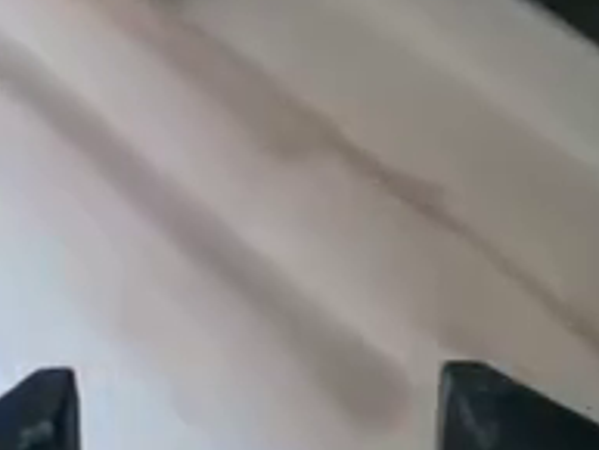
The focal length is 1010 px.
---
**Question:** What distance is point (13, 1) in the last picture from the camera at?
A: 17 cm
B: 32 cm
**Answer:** B

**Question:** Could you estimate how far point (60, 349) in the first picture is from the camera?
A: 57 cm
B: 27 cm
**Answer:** B

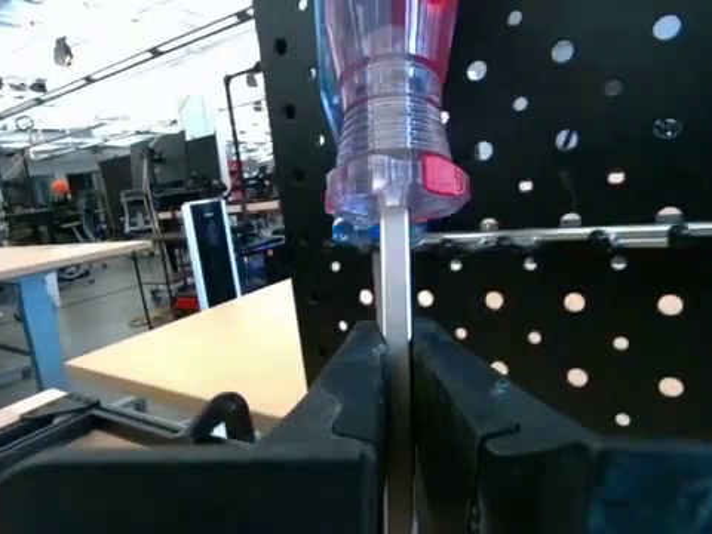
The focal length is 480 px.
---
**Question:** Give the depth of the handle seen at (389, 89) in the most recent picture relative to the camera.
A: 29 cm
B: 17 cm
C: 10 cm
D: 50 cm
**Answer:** C

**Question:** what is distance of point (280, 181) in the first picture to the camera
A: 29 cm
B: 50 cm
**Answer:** A

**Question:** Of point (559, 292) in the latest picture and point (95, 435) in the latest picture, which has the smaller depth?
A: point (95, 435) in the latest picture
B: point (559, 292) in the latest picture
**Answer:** B

